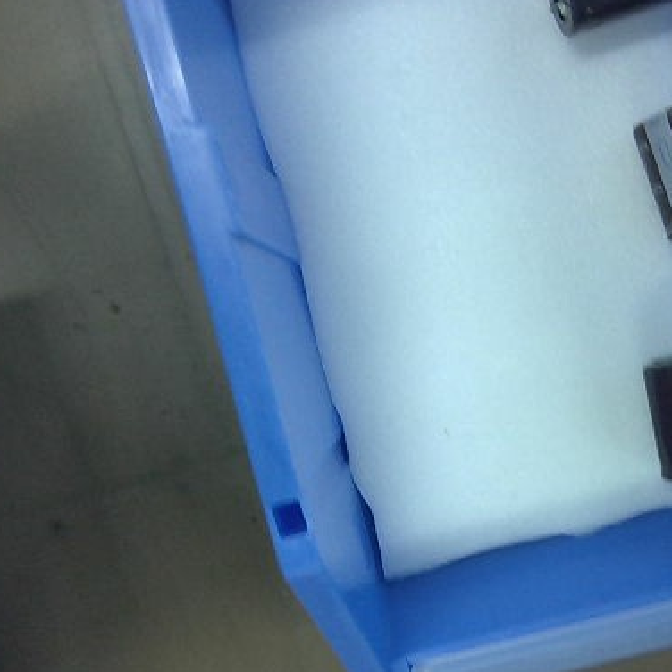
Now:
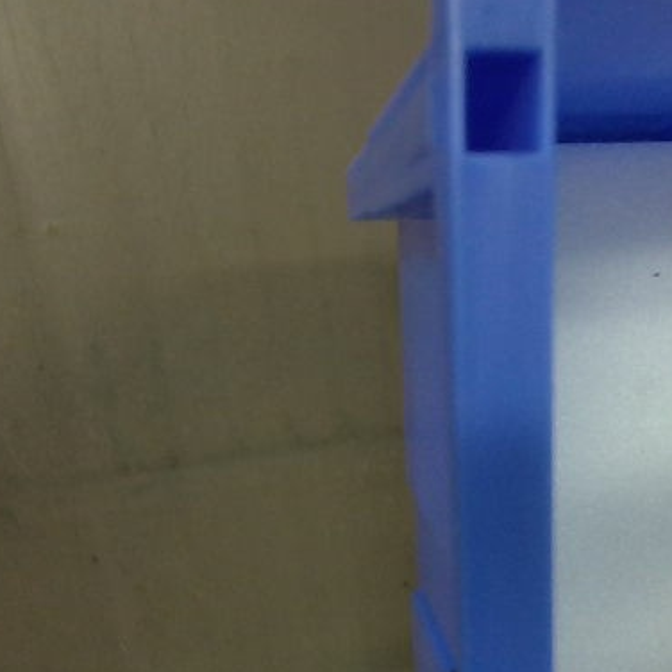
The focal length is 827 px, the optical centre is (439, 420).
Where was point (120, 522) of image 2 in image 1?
hidden
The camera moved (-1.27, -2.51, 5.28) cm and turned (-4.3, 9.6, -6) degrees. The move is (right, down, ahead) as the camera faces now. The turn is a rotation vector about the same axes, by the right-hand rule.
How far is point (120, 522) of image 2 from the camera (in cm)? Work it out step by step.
In image 1: hidden, so can't triangulate
Depth ≈ 29.7 cm
